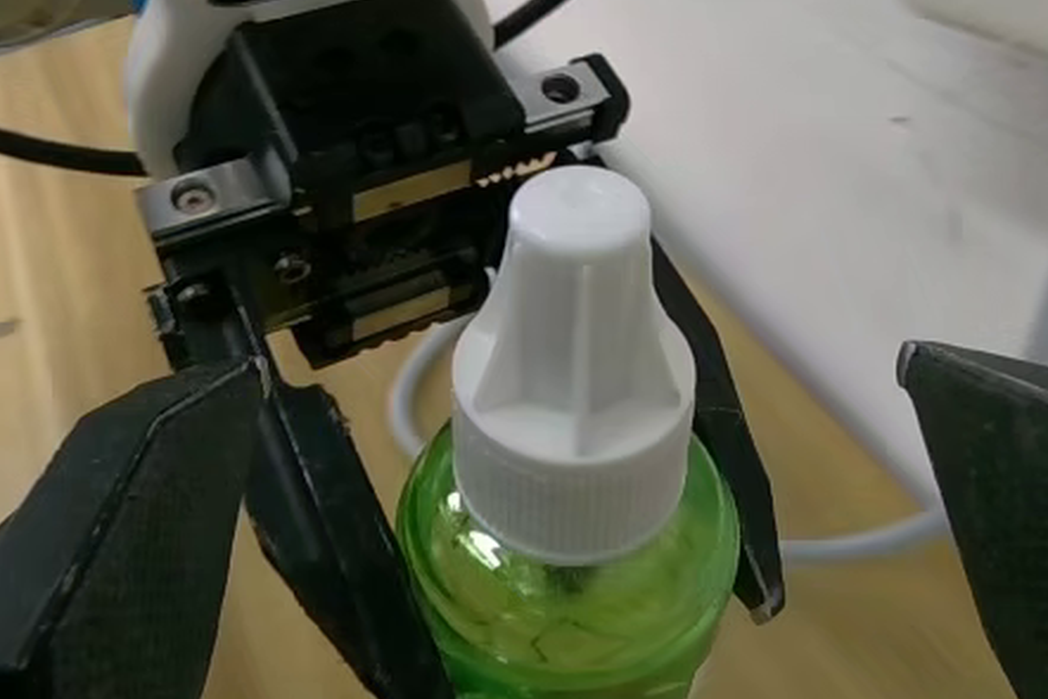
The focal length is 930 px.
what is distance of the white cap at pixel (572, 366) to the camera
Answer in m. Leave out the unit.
0.09
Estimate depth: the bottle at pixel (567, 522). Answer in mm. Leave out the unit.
97
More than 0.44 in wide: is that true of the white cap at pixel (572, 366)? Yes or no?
yes
